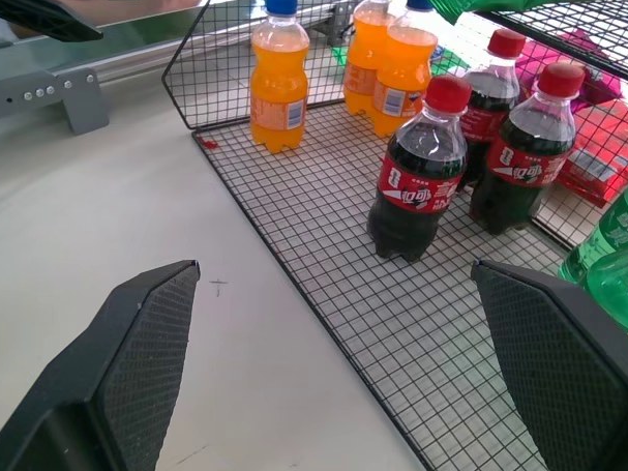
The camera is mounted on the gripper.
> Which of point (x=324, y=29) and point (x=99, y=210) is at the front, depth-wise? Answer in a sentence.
Between point (x=324, y=29) and point (x=99, y=210), the lens is nearest to point (x=99, y=210).
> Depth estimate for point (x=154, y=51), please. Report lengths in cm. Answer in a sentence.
In this image, the depth of point (x=154, y=51) is roughly 48.0 centimeters.
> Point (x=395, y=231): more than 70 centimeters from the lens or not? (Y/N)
N
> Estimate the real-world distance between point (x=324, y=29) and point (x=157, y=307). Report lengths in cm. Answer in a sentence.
The real-world distance between point (x=324, y=29) and point (x=157, y=307) is approximately 73.8 centimeters.
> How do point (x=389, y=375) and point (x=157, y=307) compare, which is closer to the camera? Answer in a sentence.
From the camera's viewpoint, the closer of point (x=389, y=375) and point (x=157, y=307) is point (x=157, y=307).
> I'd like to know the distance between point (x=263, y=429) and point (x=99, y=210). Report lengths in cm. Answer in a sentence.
Point (x=263, y=429) and point (x=99, y=210) are 25.5 centimeters apart.
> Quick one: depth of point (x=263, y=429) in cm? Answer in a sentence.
As far as I can tell, point (x=263, y=429) is 25.4 centimeters from the camera.
